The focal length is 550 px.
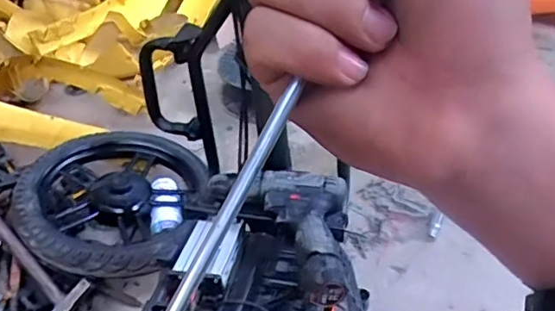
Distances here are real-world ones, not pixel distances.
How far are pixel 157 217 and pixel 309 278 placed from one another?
610 mm

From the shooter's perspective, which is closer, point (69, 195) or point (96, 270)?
point (96, 270)

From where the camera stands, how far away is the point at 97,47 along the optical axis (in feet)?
5.920

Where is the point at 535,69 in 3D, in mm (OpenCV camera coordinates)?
(84, -28, 178)

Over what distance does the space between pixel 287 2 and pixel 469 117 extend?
0.069 m

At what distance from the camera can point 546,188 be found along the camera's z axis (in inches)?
7.89

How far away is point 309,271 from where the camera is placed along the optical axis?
0.645 metres

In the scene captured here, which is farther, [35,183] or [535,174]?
[35,183]

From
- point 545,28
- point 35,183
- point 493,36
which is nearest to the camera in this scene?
point 493,36

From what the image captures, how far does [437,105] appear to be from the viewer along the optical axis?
176mm

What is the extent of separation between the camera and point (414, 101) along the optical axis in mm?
178

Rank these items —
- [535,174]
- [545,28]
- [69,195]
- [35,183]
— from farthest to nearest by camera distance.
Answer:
[545,28] > [69,195] > [35,183] > [535,174]

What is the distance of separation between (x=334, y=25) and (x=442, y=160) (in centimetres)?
5.8

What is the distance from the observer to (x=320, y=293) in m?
0.629

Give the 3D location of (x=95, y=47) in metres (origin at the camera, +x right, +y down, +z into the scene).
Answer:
(-0.593, -0.352, 1.803)

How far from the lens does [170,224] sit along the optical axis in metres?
1.161

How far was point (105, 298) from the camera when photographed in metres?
1.097

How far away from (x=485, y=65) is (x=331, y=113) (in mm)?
52

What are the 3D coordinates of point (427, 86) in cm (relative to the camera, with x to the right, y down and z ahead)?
(4.8, -2.2, 17.6)

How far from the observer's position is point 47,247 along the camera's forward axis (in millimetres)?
1012

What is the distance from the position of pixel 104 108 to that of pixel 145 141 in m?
0.357

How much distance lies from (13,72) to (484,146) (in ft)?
5.334

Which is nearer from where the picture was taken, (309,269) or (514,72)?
(514,72)
